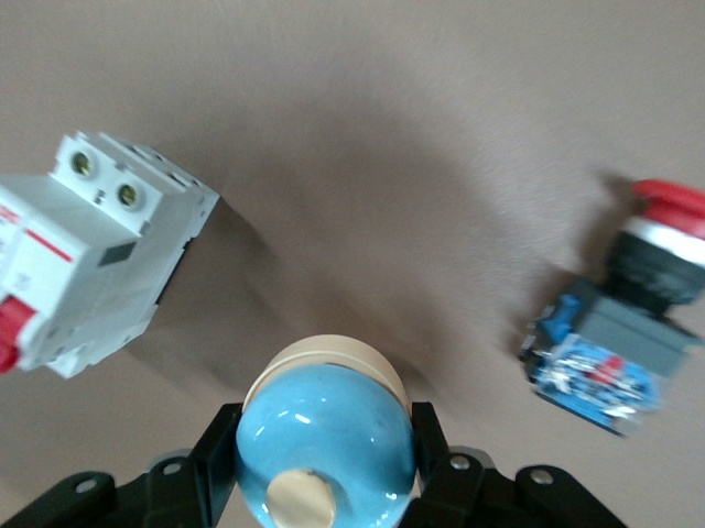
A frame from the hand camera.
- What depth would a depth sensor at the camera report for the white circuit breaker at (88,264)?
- 11.7 cm
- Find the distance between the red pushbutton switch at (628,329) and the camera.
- 13.1 cm
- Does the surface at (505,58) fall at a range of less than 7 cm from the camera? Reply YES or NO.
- NO
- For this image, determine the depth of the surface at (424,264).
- 16.4 cm
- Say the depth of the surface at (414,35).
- 14.9 cm
